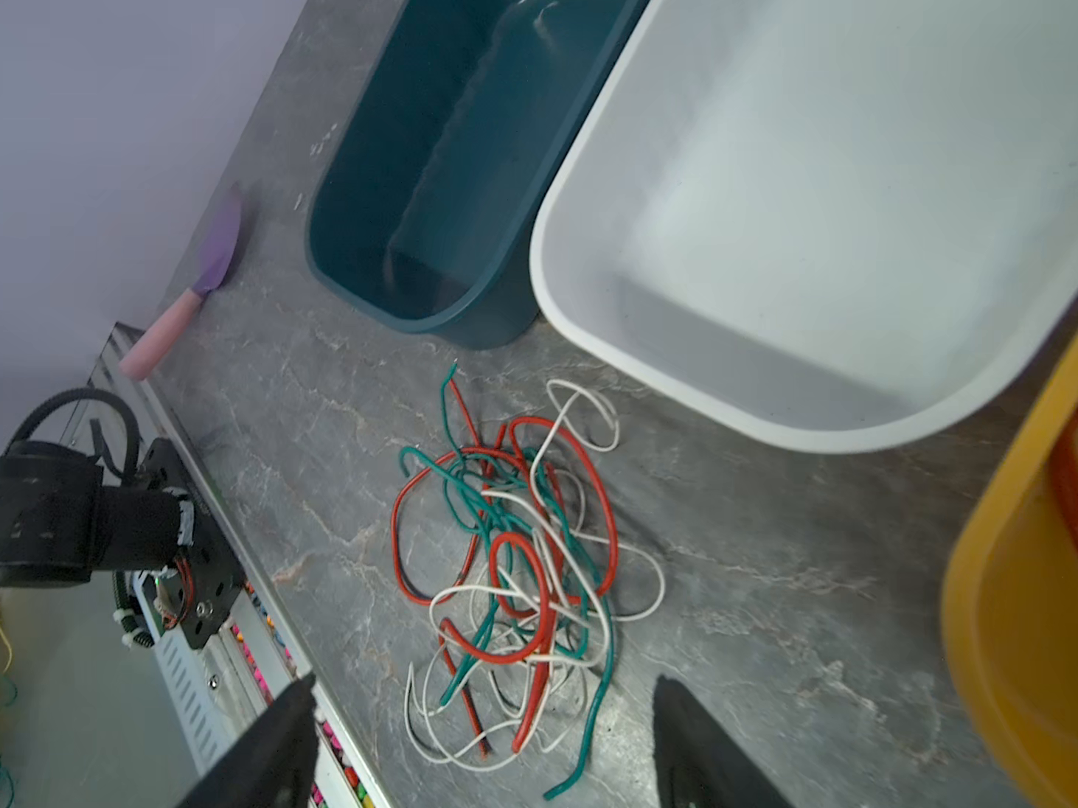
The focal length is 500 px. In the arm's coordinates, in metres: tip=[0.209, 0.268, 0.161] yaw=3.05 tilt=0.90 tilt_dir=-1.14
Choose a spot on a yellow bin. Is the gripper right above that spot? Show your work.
Yellow bin: at (1062, 640)
Spot straight below the gripper: (661, 632)
Error right in the image: about 0.121 m
Error up in the image: about 0.003 m
Image right, in the arm's axes = (cos(yaw), sin(yaw)) = (cos(3.05), sin(3.05)) = (-0.996, 0.091)
Image up, in the arm's axes = (-sin(yaw), cos(yaw)) = (-0.091, -0.996)
Move = error right * image right + error up * image up = 0.121 * (-0.996, 0.091) + 0.003 * (-0.091, -0.996) = (-0.121, 0.008) m
Target = tip + move = (0.209, 0.268) + (-0.121, 0.008) = (0.088, 0.276) m
Distance to move = sqrt((-0.121)^2 + 0.008^2) = 0.121 m
Lined up (within 0.02 m)? 0.121 >= 0.02, so no
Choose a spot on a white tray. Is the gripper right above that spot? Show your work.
White tray: at (846, 192)
Spot straight below the gripper: (661, 632)
Error right in the image: about 0.095 m
Error up in the image: about 0.168 m
Image right, in the arm's axes = (cos(yaw), sin(yaw)) = (cos(3.05), sin(3.05)) = (-0.996, 0.091)
Image up, in the arm's axes = (-sin(yaw), cos(yaw)) = (-0.091, -0.996)
Move = error right * image right + error up * image up = 0.095 * (-0.996, 0.091) + 0.168 * (-0.091, -0.996) = (-0.110, -0.159) m
Target = tip + move = (0.209, 0.268) + (-0.110, -0.159) = (0.099, 0.109) m
Distance to move = sqrt((-0.110)^2 + (-0.159)^2) = 0.193 m
Lined up (within 0.02 m)? 0.193 >= 0.02, so no
